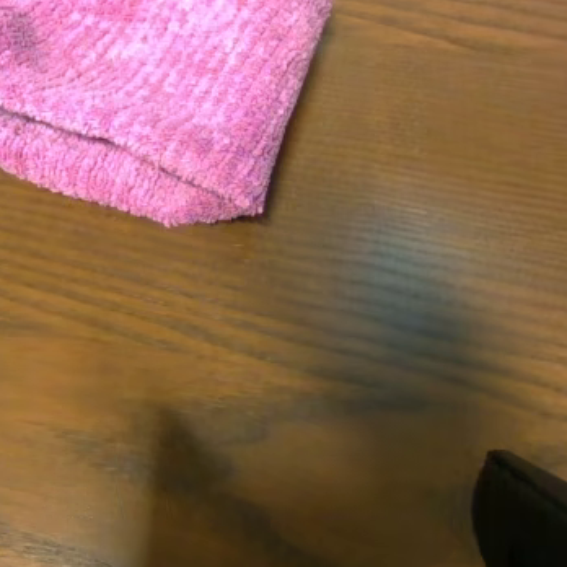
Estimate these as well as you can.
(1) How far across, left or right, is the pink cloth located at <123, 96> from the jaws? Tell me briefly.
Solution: Just about 4.0 centimeters to the left.
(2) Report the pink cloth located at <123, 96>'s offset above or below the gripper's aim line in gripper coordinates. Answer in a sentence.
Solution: Shift 4.9 centimeters up.
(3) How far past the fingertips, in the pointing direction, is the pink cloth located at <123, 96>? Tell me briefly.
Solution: 15.6 centimeters along the approach axis.
